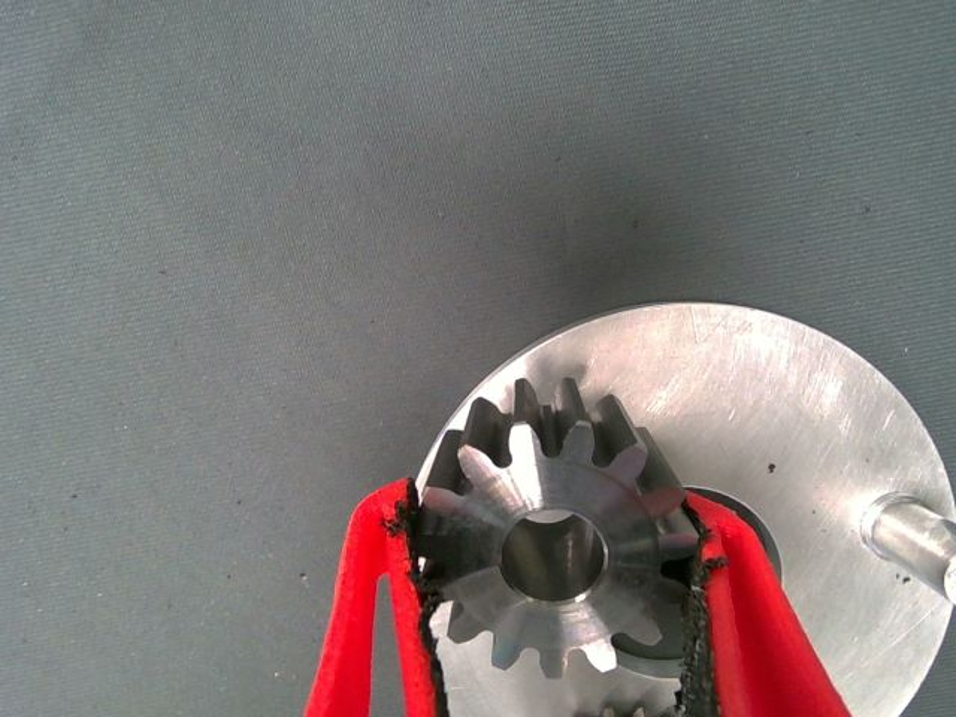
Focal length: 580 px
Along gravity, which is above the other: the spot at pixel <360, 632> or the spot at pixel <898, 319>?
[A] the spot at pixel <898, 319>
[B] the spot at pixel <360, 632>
B
